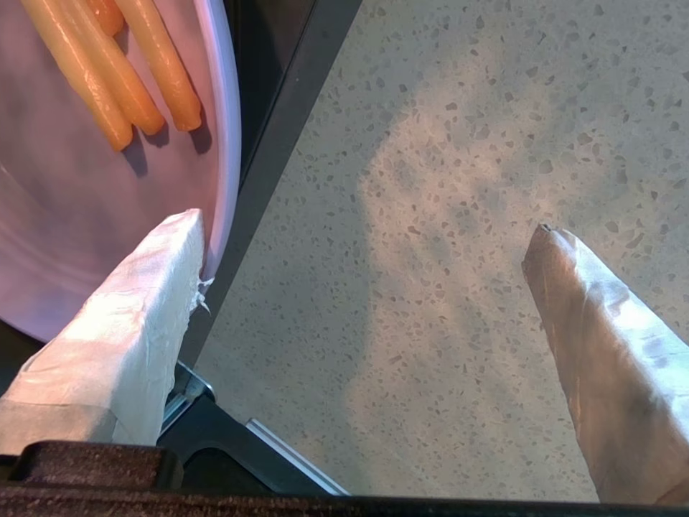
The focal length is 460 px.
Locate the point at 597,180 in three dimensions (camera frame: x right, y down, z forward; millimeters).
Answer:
(89, -27, 166)

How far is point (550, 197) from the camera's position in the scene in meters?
0.17

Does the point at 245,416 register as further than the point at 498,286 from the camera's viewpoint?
Yes

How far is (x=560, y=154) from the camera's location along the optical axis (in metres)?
0.17

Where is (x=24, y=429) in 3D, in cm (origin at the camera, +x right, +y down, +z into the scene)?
(-4.5, 2.4, 6.2)

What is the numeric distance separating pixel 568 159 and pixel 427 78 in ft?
0.19

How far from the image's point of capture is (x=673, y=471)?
71mm

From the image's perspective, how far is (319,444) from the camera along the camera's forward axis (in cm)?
28.8

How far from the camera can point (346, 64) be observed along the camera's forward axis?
18.1 centimetres

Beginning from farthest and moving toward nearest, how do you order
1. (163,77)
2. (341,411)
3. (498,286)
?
(341,411), (498,286), (163,77)

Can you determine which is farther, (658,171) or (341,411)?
(341,411)

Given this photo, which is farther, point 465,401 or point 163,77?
point 465,401

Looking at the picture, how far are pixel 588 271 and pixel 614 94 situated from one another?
83 mm

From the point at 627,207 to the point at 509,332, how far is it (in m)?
0.07

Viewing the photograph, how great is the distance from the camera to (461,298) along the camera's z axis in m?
0.21

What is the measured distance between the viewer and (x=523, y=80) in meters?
0.16

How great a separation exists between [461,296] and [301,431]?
0.15 m

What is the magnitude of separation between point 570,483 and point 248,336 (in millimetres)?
184

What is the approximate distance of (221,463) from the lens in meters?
0.27

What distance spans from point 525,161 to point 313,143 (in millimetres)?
87

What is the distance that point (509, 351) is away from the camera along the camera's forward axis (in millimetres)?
210

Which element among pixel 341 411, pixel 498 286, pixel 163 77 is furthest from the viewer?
pixel 341 411

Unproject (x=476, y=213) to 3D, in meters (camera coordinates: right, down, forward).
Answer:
(0.053, -0.018, 0.189)
